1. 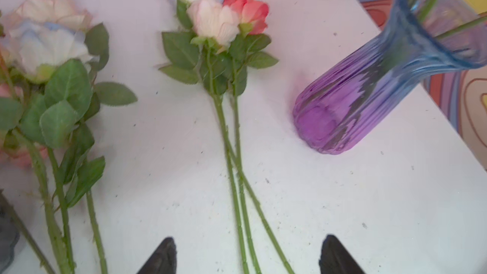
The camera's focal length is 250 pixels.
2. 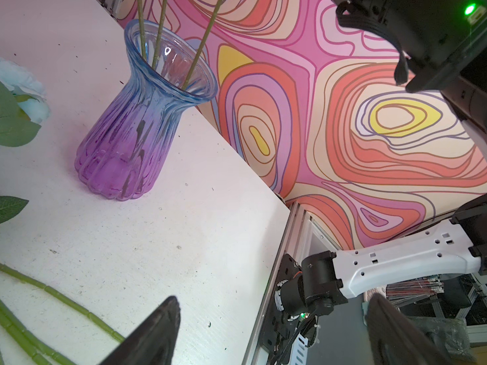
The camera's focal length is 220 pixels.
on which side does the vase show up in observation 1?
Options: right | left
right

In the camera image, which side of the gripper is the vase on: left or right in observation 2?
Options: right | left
left

